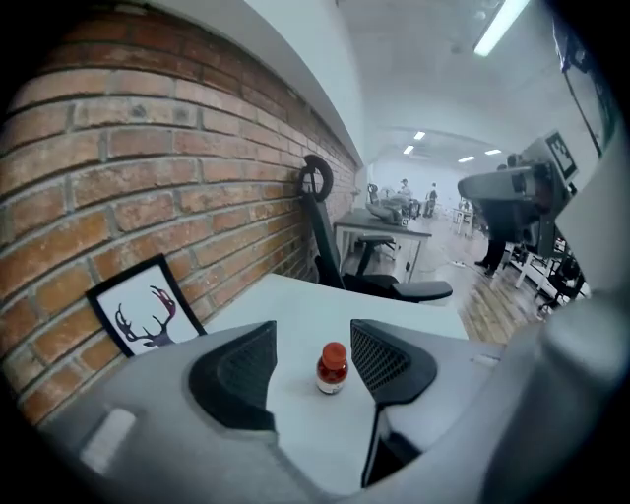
The spot at pixel (268, 269) appears at a camera distance of 51.4cm.
From where the picture was taken, the white table @ (295, 295) is about 40.8cm away.
The straight-line distance between the small bottle @ (332, 368) and the white table @ (295, 295) is 26.6cm.
Between the spot at pixel (232, 268) and the small bottle @ (332, 368), the object deeper in the scene is the spot at pixel (232, 268).
